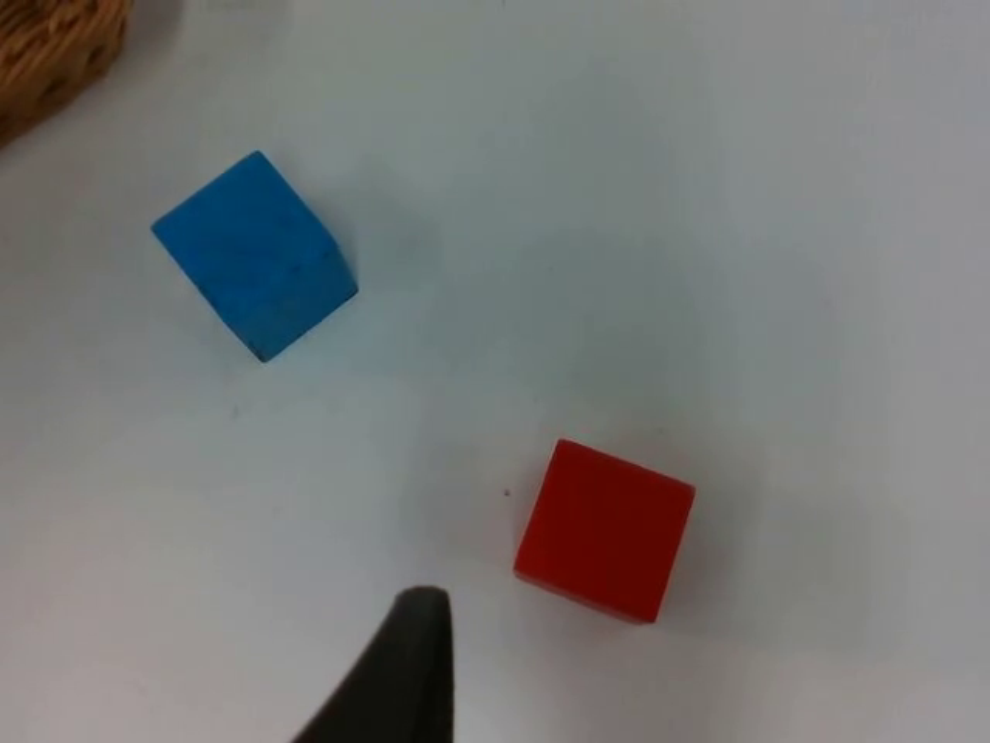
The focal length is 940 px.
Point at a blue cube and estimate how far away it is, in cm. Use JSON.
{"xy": [245, 239], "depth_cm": 34.3}
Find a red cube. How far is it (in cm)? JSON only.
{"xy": [610, 517], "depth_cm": 31.2}
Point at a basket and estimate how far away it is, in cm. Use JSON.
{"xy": [59, 45], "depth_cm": 35.2}
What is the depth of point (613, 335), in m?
0.380
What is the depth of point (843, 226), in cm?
38.9
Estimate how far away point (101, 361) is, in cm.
38.3
